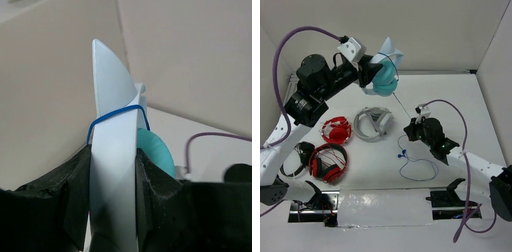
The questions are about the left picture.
Q1. the surface at (78,71) further from lens than the headband seen at (110,84)
True or false?
A1. true

Q2. What's the range from the camera to the surface at (45,29) (metres)?
A2. 0.581

Q3. Where along the depth axis is the surface at (189,149), counting from the camera (metres)?
A3. 0.782

Q4. how far is the headband seen at (110,84) from the surface at (165,85) in real life
[metres]
A4. 0.794

Q5. What depth does the camera see the surface at (60,89) at (metres)?
A5. 0.696

Q6. distance from the surface at (189,149) to the surface at (60,89) (metres)?
A6. 0.515

Q7. What is the depth value of the surface at (39,155) (metres)?
A7. 0.724

